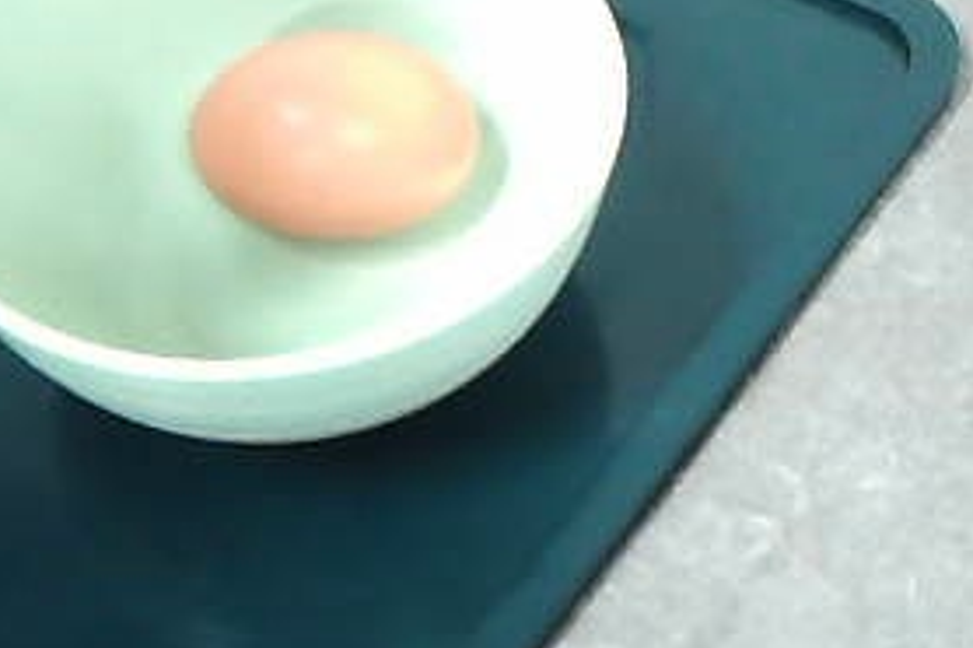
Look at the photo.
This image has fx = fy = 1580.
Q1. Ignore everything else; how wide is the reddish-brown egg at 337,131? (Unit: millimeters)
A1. about 60 millimeters

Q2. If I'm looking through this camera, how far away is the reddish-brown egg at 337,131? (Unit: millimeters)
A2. about 317 millimeters

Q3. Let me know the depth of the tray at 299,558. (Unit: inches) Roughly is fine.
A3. about 12 inches

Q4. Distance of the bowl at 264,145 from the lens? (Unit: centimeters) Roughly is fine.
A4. about 32 centimeters

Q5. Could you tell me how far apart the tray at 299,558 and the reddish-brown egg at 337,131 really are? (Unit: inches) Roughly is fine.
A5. about 3 inches

